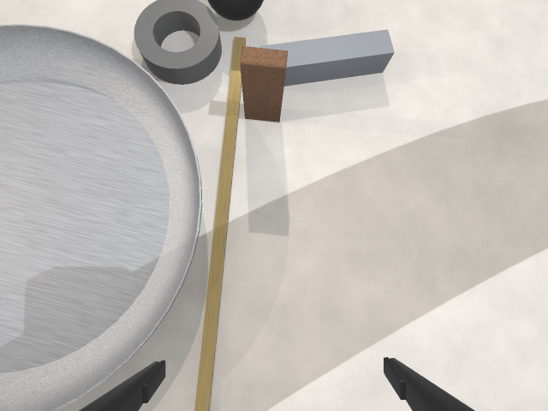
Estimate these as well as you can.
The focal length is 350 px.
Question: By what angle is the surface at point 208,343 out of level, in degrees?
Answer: 0°

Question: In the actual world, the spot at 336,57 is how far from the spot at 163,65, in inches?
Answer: 4.5 inches

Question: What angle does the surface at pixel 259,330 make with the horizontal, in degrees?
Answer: 0°

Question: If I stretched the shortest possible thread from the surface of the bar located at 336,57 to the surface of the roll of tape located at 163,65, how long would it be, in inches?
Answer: 1.2 inches

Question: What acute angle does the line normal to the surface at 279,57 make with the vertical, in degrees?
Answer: 0°

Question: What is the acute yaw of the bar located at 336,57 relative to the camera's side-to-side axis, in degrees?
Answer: 10°

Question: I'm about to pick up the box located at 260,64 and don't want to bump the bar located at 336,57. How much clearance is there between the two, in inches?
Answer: 0.6 inches

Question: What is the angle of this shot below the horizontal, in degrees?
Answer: 77°

